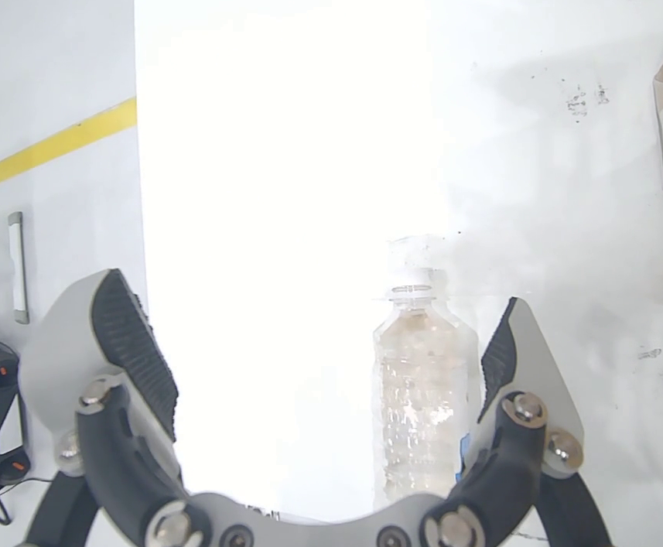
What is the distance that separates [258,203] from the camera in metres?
0.337

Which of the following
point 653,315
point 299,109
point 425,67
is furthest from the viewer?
point 299,109

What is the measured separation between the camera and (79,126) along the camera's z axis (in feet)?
4.416

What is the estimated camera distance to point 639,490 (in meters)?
0.227

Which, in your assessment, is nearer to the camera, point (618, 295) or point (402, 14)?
point (618, 295)

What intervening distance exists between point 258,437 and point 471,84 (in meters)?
0.341

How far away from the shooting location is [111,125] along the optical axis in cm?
127.5

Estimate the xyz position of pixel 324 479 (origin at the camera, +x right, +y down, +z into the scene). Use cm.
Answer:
(-0.6, 17.8, 31.2)

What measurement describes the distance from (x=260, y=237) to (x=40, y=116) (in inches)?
67.37

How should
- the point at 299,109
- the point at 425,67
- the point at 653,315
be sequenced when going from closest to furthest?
the point at 653,315
the point at 425,67
the point at 299,109

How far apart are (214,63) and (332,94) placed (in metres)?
0.136

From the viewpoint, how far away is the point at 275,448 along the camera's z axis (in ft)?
1.086

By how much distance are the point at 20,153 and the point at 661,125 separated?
205.4cm

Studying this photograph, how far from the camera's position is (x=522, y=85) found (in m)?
0.255

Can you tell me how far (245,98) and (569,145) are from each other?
0.876 ft

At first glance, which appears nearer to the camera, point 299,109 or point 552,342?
point 552,342

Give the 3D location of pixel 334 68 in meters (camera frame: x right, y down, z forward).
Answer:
(0.003, -0.170, 0.307)

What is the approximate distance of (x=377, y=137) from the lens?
0.964ft

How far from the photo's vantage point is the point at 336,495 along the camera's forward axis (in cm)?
30.8

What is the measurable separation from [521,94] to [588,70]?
0.137 ft

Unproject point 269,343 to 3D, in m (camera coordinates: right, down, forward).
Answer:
(-0.056, 0.063, 0.332)

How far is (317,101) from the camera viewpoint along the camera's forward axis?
313 mm

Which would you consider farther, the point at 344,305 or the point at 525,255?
the point at 344,305
